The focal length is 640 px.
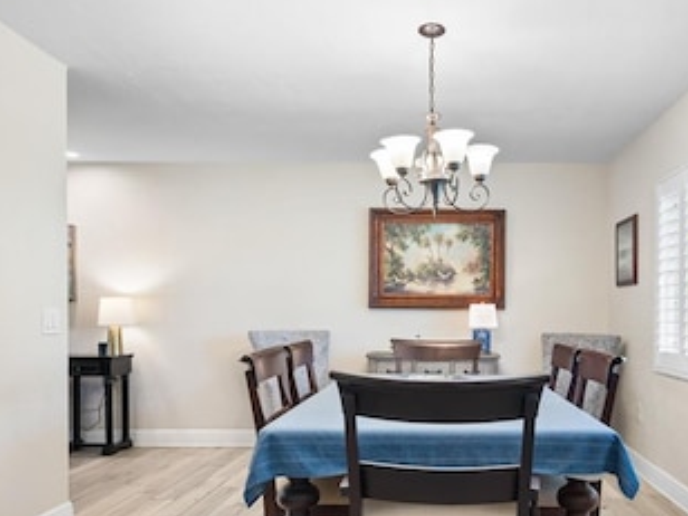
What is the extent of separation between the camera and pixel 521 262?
5.42 metres

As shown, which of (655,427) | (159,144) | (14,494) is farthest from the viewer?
(159,144)

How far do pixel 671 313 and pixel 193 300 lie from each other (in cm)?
393

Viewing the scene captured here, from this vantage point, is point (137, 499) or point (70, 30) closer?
point (70, 30)

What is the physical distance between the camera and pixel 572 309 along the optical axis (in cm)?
530

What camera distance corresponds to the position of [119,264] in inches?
234

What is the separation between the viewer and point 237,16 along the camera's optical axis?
3026 mm

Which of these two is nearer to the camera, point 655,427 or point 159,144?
point 655,427

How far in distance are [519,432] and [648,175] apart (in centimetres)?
316

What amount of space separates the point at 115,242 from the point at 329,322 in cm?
198

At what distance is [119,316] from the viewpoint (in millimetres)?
5541

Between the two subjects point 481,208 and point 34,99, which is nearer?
point 34,99

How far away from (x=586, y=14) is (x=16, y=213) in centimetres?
277

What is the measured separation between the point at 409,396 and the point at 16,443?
246cm

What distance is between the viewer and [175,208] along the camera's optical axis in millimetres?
5922

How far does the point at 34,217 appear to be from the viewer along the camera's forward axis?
3.47 m

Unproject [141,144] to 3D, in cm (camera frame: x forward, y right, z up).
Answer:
(533, -149, 83)

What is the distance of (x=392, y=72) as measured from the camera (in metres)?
3.53

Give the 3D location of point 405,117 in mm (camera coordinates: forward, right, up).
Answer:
(4282, 431, 901)

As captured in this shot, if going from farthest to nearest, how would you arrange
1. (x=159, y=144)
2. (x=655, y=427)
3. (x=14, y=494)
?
(x=159, y=144) → (x=655, y=427) → (x=14, y=494)

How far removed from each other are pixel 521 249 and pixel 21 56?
3742 mm

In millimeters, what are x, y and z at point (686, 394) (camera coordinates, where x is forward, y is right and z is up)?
(3428, 2025, -799)

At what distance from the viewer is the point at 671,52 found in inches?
121
